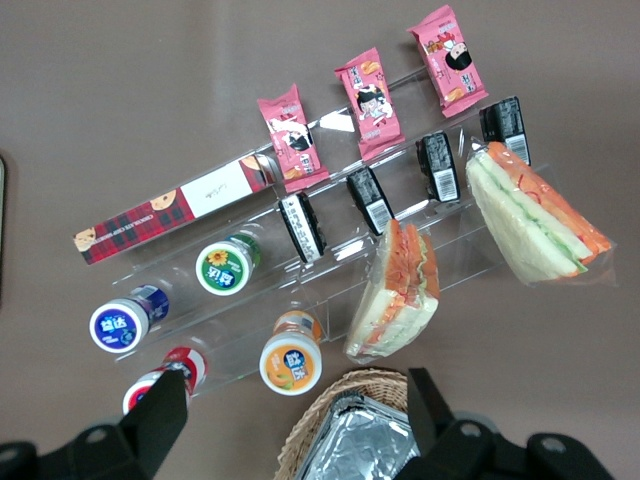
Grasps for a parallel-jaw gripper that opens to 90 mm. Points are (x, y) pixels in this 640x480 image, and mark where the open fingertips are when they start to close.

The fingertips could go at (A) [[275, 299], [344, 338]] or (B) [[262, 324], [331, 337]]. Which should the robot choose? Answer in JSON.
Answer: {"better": "B", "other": "slips"}

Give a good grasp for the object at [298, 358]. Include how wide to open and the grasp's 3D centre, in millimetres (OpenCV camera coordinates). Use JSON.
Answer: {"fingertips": [[254, 343], [332, 360]], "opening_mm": 76, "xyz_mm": [-29, 107, 367]}

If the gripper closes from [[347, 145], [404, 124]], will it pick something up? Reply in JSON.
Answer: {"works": false, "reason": "blocked"}

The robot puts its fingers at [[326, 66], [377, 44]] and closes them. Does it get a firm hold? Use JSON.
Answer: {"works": false, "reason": "slips"}

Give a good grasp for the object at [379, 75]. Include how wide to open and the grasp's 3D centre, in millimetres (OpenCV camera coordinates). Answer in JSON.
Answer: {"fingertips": [[343, 116], [394, 98]], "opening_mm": 69, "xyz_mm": [58, -171, 495]}

